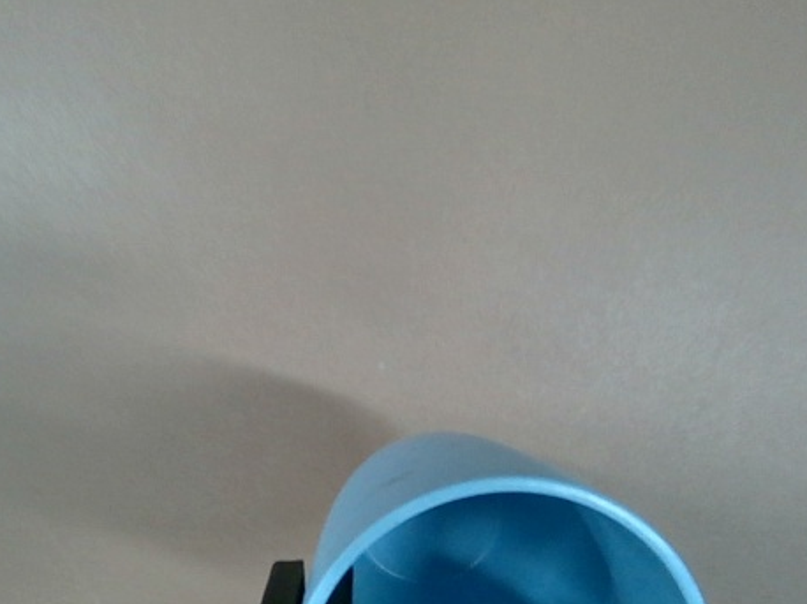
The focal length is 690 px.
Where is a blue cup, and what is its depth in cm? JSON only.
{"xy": [481, 553], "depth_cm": 22.9}
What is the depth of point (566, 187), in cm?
25.4
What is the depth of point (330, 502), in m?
0.26
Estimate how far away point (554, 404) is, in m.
0.26
